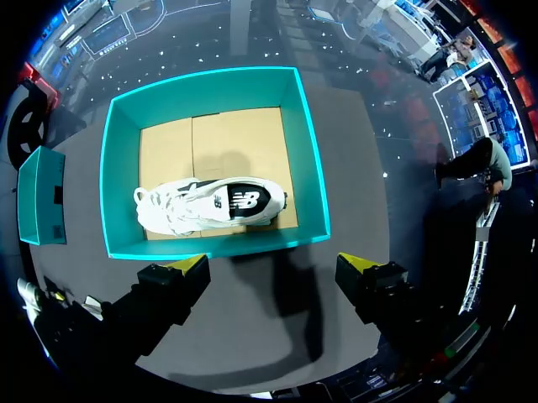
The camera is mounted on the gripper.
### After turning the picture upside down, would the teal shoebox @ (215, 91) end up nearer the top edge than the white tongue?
No

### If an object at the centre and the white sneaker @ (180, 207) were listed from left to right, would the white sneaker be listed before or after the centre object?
Before

